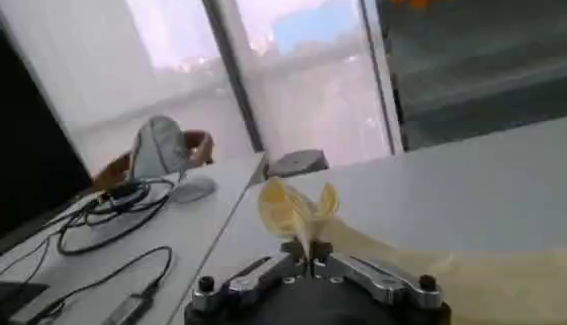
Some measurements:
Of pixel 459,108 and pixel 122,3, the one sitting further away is pixel 122,3.
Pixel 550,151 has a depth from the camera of 1.5 feet.
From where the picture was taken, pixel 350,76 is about 5.3 feet away.
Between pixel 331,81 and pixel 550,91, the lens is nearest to pixel 550,91.
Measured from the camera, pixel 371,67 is 5.3 feet away.
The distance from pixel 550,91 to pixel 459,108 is 1.1 feet.
